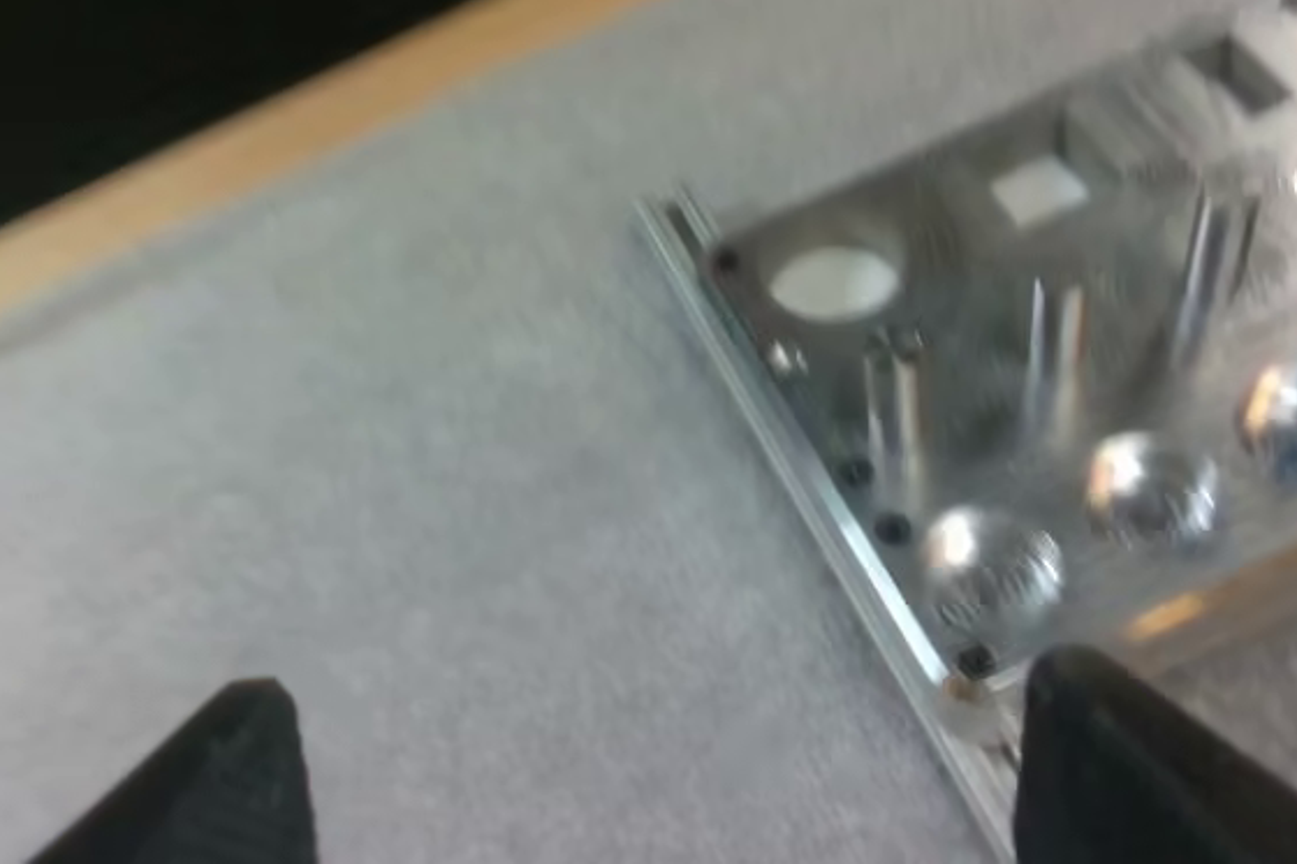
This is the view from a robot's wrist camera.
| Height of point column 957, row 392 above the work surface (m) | 0.06 |
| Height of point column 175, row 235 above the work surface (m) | 0.00 |
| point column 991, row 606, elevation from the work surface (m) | 0.05 |
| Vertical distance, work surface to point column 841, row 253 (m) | 0.04 |
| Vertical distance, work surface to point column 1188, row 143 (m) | 0.06 |
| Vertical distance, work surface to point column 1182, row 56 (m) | 0.06 |
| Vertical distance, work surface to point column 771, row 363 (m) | 0.05 |
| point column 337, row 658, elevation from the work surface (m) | 0.00 |
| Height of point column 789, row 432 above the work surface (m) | 0.05 |
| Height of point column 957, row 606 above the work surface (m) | 0.05 |
